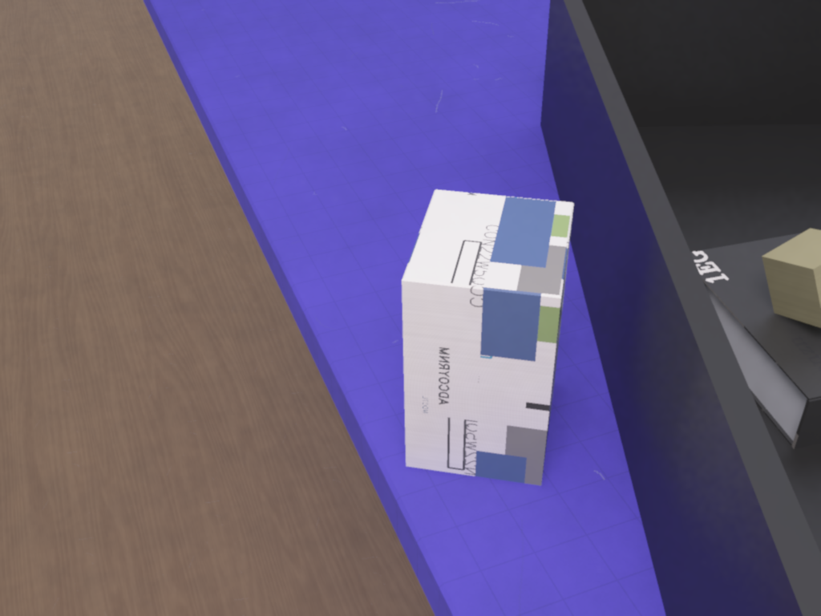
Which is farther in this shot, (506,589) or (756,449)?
(506,589)

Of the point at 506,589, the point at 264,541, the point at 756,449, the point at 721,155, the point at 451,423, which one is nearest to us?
the point at 756,449

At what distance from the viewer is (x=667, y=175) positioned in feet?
2.206

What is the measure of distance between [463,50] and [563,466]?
20.21 inches

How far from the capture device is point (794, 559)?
26.6 centimetres

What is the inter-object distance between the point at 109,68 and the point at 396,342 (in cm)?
270.0

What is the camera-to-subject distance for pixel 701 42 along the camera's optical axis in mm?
692

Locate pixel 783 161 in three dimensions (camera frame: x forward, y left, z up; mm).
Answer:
(686, -271, 106)

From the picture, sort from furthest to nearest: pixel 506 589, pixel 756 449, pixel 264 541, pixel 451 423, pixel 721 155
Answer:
pixel 264 541 → pixel 721 155 → pixel 451 423 → pixel 506 589 → pixel 756 449

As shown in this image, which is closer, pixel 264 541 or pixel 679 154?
pixel 679 154

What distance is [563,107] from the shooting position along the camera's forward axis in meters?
0.632

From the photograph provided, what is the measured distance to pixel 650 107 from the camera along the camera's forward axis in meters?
0.723

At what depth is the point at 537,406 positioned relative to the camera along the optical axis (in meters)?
0.416

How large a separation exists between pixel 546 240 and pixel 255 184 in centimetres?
32.0

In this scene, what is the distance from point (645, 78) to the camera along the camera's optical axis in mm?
708

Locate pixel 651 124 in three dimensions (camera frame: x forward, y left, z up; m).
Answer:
(0.732, -0.187, 0.142)

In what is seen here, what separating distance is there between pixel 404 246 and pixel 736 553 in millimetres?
346

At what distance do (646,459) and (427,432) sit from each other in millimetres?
99

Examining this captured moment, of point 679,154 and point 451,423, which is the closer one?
point 451,423

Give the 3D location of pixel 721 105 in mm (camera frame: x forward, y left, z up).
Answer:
(722, -238, 155)

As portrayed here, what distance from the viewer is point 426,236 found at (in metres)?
0.414

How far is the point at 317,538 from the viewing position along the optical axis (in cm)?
148.4

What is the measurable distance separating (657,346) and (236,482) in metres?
1.275
